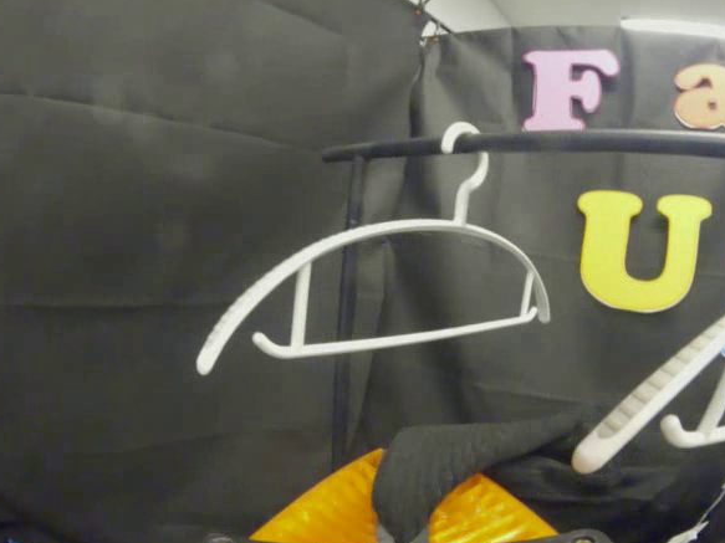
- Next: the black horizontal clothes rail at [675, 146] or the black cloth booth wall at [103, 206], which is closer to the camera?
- It looks like the black horizontal clothes rail is nearer.
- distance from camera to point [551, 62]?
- Estimated at 99.9 cm.
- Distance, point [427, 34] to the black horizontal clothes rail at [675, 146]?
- It's about 151.0 cm.
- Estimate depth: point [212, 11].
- Around 71.6 cm.
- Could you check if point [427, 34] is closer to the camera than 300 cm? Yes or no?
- yes
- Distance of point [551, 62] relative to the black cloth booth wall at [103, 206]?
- Roughly 130.2 cm.
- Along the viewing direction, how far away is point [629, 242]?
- Maybe 76.7 cm.
